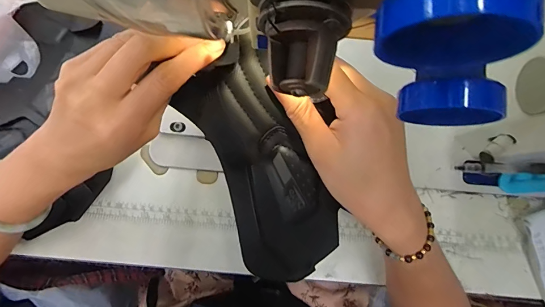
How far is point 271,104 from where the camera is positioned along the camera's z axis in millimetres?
236

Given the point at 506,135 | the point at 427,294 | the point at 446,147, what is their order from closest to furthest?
1. the point at 427,294
2. the point at 506,135
3. the point at 446,147

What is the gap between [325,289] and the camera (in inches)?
22.06

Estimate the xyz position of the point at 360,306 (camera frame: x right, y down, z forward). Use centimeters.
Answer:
(15.0, 26.0, 58.6)

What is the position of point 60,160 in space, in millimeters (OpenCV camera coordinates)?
(-139, 5, 226)

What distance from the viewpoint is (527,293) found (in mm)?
390

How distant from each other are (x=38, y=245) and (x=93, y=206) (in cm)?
6.8

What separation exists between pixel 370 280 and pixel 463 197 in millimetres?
150

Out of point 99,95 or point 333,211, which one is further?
point 333,211

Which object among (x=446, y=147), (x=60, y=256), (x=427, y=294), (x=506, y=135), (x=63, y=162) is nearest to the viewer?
(x=63, y=162)

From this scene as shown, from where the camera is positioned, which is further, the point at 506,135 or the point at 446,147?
the point at 446,147

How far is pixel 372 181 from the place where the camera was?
20.4 cm

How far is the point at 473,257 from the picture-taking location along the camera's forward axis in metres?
0.396

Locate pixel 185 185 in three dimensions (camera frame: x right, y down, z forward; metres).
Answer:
(-0.103, 0.037, 0.407)

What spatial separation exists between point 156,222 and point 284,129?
0.772 ft

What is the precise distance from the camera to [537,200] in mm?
416

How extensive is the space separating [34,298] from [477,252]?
0.630 m

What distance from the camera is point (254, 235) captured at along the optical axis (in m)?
0.248

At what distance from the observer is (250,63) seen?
0.231 meters

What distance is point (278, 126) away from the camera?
0.784ft

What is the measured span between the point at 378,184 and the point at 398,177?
1.7 centimetres

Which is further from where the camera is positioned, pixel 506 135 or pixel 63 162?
pixel 506 135

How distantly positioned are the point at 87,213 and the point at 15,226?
0.125 meters
